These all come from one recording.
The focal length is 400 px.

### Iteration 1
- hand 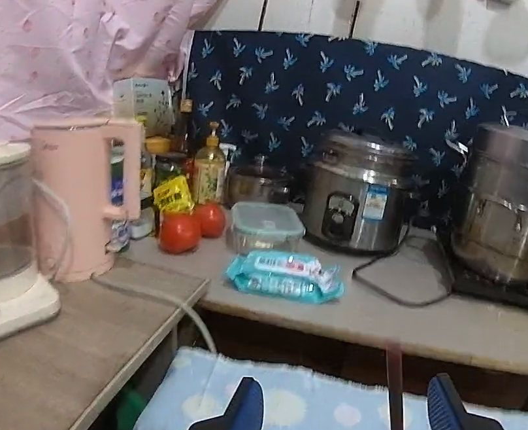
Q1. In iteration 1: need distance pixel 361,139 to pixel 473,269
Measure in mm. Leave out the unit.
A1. 372

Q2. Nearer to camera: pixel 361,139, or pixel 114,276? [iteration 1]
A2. pixel 114,276


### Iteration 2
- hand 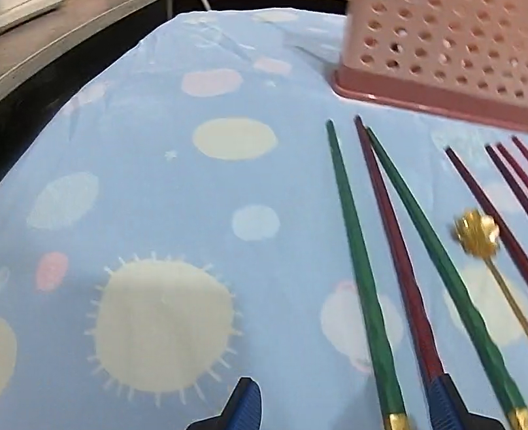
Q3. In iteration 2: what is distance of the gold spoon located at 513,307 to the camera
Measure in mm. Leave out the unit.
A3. 158

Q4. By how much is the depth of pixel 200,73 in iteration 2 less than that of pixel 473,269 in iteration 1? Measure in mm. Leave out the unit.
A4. 438


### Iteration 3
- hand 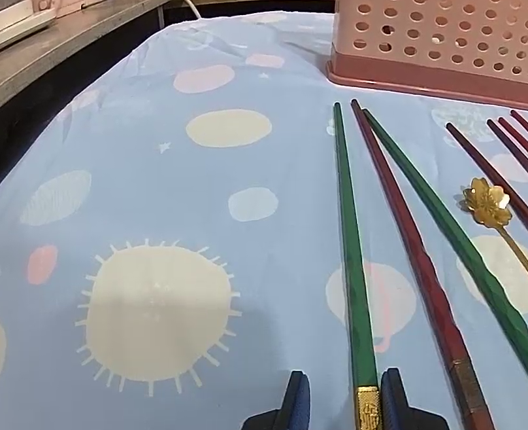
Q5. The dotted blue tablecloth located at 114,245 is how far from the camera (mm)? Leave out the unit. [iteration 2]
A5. 188

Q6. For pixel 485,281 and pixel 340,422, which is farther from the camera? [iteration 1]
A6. pixel 485,281

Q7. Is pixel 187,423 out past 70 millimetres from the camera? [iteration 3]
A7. Yes.

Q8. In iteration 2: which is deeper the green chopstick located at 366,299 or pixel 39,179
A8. pixel 39,179

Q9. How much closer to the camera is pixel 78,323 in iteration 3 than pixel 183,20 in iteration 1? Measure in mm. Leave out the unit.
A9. 884

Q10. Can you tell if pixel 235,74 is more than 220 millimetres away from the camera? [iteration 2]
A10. Yes.

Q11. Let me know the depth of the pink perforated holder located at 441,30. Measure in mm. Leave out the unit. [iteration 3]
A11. 256

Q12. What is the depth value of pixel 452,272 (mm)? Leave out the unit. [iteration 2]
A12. 171

